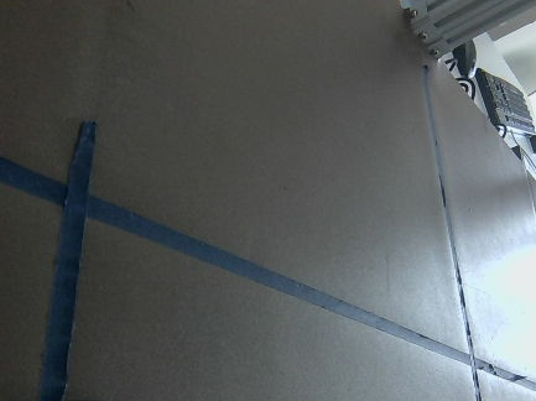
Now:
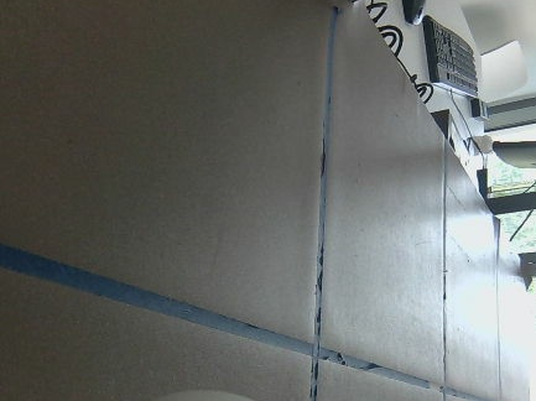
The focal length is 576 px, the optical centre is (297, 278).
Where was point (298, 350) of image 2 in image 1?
[460, 360]
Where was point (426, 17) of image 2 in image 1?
[478, 70]
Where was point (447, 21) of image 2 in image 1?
[495, 70]
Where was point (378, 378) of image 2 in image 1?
[524, 389]
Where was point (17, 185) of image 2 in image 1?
[264, 221]
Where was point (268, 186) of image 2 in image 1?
[410, 216]
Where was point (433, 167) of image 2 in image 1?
[524, 195]
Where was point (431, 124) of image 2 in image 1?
[513, 157]
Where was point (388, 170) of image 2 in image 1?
[490, 199]
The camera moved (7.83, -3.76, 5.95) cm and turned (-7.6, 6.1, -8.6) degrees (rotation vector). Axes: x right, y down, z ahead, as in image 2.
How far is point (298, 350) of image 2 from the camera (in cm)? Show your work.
In image 1: (460, 360)
Lens distortion: small
With the camera's turn undone = (460, 360) rotated by (7.6, -6.1, 8.6) degrees = (386, 300)
Shift in x = 386 - 298 = 88 px
Pixels from centre = 386 - 297 = 89 px
Depth = (focal length * move right - pixels from centre * move ahead) / shift = (576 * 7.83 - 89 * 5.95) / 88 = (4510.08 - 529.55) / 88 = 3980.53 / 88 = 45.2 cm
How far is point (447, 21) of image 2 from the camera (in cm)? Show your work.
In image 1: (495, 70)
Lens distortion: small
With the camera's turn undone = (495, 70) rotated by (7.6, -6.1, 8.6) degrees = (472, 17)
Shift in x = 472 - 447 = 25 px
Pixels from centre = 472 - 297 = 175 px
Depth = (focal length * move right - pixels from centre * move ahead) / shift = (576 * 7.83 - 175 * 5.95) / 25 = (4510.08 - 1041.25) / 25 = 3468.83 / 25 = 138.8 cm
